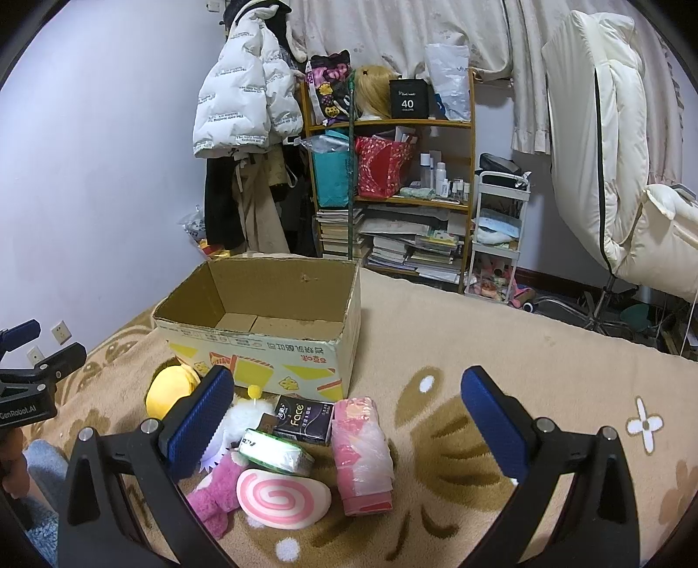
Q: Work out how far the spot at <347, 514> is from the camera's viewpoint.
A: 0.181 meters
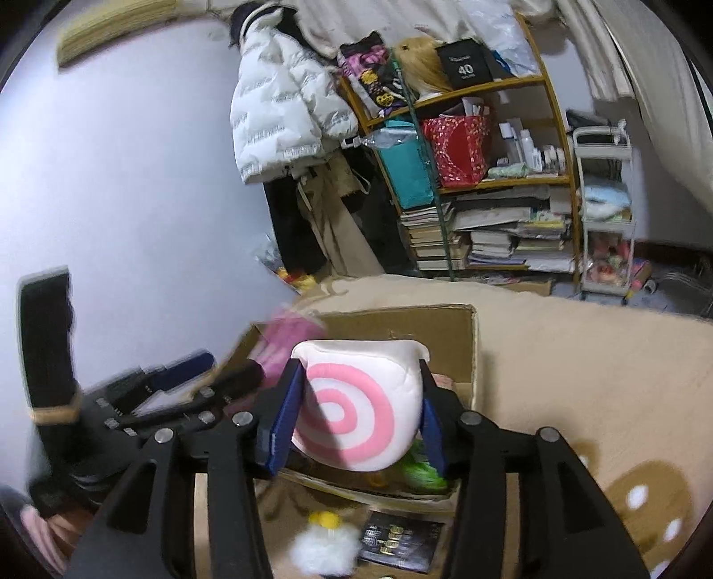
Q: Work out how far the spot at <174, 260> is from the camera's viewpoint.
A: 1.019 meters
